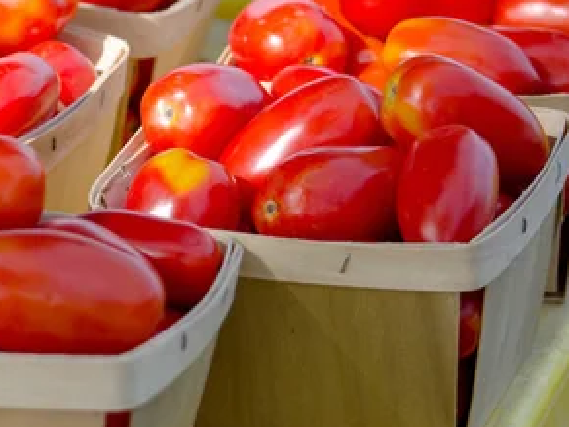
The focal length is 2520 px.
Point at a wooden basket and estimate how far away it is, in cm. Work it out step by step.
Location: (377, 324)
Edges: (213, 367), (548, 281)
Span in pixels = √((548 − 213)² + (367 − 281)²) = 346 px
Real span ≈ 11.8 cm
Depth = focal length × real span / span in pixels = 2520 × 11.8 / 346 = 85.9 cm
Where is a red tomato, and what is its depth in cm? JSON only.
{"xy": [51, 293], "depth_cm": 76.0}
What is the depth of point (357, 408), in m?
0.869
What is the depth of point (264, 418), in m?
0.880
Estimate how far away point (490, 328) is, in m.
0.862
